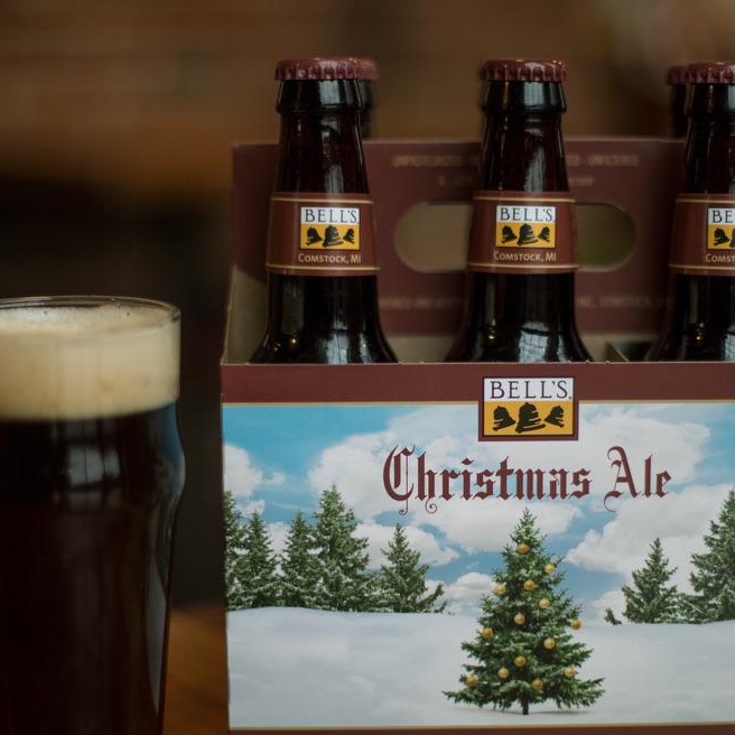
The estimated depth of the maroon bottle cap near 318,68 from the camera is six hundred sixty-one millimetres.
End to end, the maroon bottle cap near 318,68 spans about twenty-seven millimetres.
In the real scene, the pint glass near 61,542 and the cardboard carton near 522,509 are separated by one hundred forty-four millimetres, point to point.
